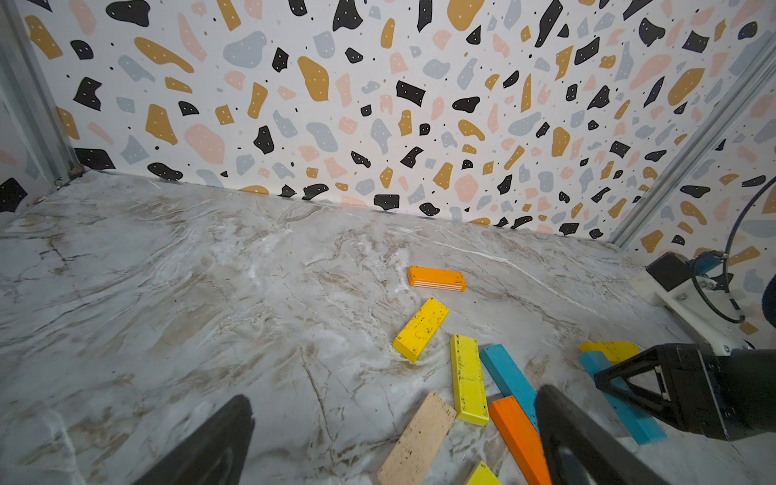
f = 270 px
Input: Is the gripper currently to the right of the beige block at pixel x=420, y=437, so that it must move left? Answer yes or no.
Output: no
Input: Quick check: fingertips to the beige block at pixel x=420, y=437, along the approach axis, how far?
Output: The beige block at pixel x=420, y=437 is 77 mm ahead.
